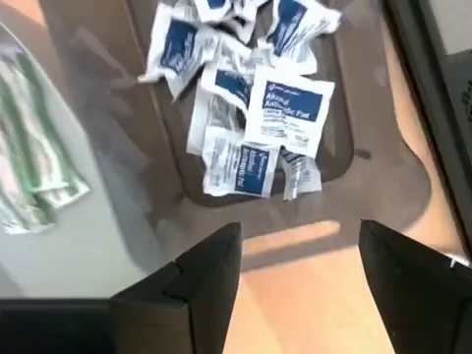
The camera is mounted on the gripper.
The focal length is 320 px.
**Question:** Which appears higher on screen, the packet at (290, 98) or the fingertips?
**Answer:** the packet at (290, 98)

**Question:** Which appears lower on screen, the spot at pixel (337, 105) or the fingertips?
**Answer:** the fingertips

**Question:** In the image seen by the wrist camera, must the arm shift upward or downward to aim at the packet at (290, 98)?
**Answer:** up

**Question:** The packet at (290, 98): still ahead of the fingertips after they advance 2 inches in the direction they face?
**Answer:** yes

